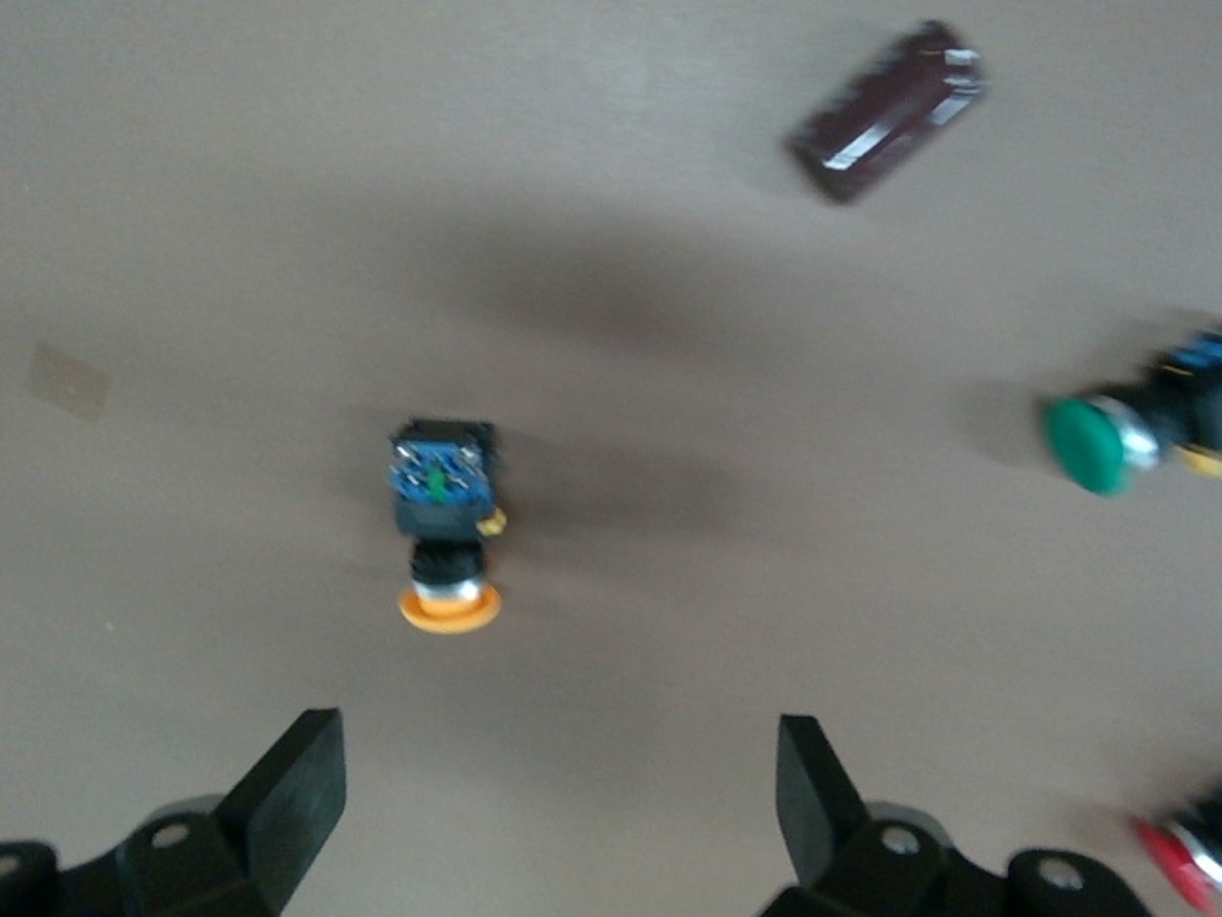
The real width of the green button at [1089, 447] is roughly 2.4 centimeters.
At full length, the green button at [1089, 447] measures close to 3.8 centimeters.
